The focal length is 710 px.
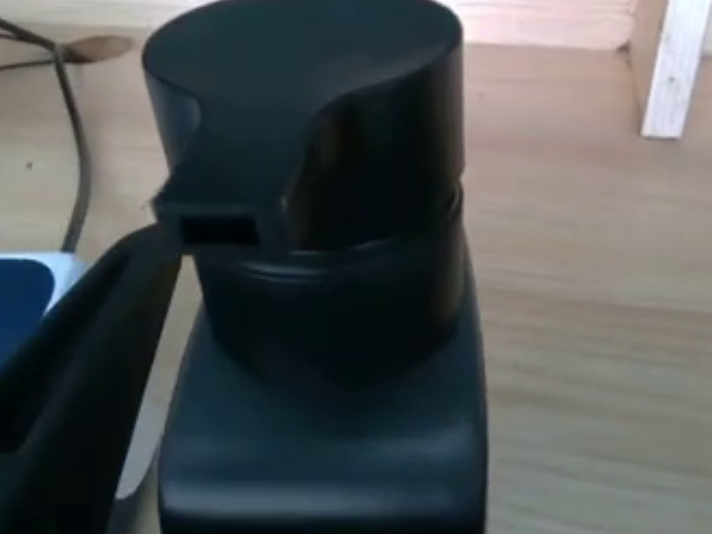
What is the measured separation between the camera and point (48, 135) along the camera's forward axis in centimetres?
37.2

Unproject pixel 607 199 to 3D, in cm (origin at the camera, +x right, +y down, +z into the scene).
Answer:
(10.5, -2.8, 29.0)

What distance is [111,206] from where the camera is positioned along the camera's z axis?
0.317m

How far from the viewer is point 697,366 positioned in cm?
21.8

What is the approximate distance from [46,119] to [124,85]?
0.164 ft

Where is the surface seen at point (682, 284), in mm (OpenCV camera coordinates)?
(117, 6, 246)

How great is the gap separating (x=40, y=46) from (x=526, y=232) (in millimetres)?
350

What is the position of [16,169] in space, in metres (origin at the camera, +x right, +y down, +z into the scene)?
(-0.160, -0.046, 0.348)

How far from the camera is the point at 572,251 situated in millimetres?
265

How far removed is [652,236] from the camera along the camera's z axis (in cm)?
26.8

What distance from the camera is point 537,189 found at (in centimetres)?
30.0

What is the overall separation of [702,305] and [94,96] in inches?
13.09

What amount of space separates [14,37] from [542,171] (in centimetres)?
36.1

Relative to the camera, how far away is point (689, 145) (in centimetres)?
31.7

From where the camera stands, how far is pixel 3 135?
375 mm

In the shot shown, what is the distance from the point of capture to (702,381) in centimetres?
21.3
